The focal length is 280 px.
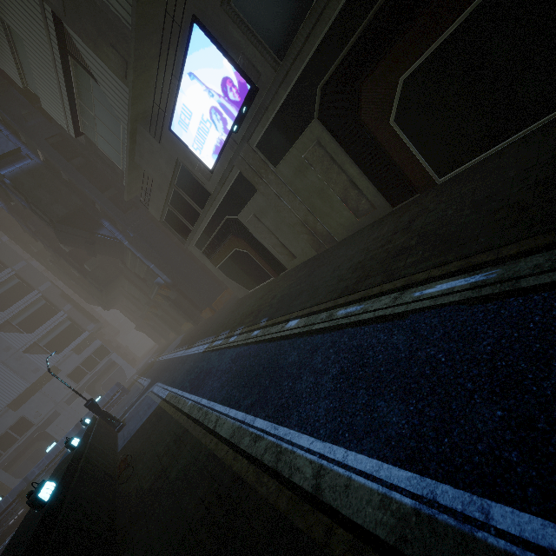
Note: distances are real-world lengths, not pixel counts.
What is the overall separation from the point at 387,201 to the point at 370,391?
8.07m

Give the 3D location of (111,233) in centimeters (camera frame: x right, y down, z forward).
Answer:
(-1760, -473, 2941)

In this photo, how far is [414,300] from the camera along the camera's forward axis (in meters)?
5.49

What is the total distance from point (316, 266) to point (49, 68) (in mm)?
19929

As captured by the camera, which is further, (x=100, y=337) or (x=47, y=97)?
(x=100, y=337)

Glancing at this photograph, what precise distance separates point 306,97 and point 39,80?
19675 mm

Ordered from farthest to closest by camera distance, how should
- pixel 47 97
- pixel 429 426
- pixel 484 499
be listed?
1. pixel 47 97
2. pixel 429 426
3. pixel 484 499

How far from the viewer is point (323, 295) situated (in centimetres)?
930

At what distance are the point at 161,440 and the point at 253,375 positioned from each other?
5436 mm

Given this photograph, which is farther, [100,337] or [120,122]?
[100,337]

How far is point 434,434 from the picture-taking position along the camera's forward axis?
3273 mm

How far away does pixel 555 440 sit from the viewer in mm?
2463

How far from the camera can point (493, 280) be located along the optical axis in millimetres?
4363

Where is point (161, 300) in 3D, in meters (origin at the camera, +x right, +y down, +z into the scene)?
(-14.78, 2.80, 35.16)

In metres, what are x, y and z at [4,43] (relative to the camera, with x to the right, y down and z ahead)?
(-17.12, -14.67, 17.42)

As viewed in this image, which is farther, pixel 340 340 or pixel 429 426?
pixel 340 340

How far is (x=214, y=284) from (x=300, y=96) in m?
22.9

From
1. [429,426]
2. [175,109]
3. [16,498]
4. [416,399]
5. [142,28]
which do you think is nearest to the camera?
[429,426]

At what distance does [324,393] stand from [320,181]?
8.76 meters

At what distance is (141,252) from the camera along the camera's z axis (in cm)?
2947

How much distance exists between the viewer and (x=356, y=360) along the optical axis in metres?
5.43

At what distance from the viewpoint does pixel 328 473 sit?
3.96m

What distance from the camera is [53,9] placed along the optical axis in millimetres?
13266
